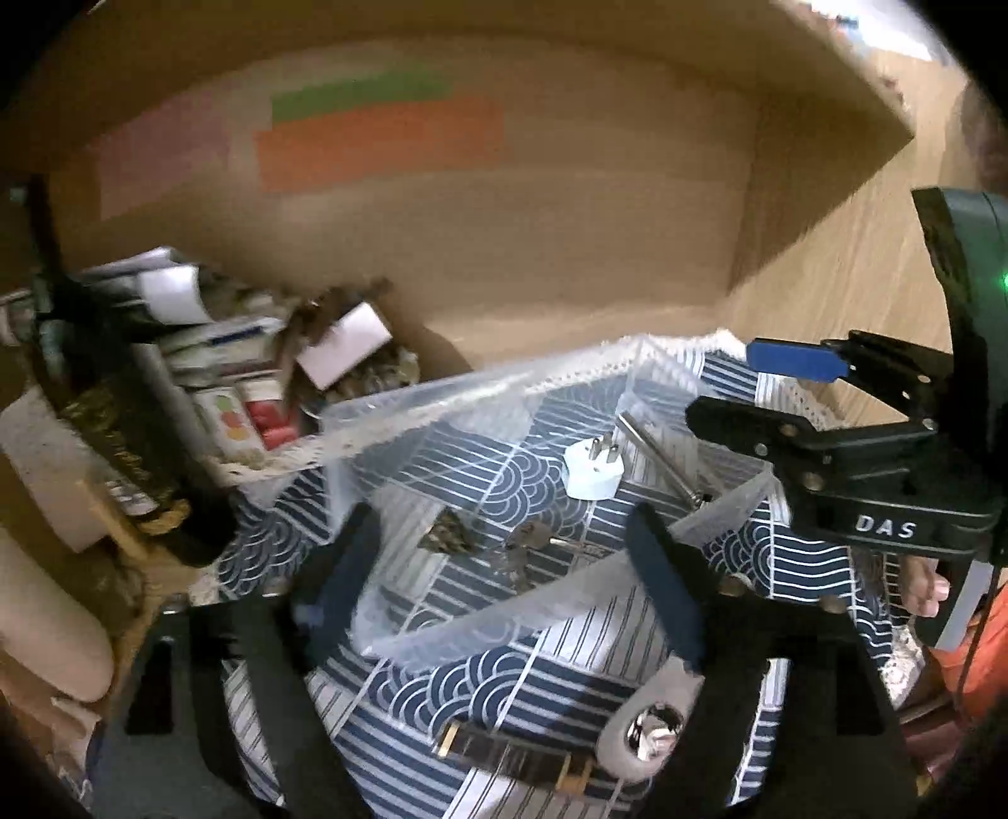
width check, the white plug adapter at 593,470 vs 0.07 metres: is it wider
No.
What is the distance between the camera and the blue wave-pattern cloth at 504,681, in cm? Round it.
17 centimetres.
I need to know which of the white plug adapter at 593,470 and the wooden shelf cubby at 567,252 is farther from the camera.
The wooden shelf cubby.
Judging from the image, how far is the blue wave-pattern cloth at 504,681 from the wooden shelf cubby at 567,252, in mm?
361 millimetres.
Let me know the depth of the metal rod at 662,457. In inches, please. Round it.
11 inches.
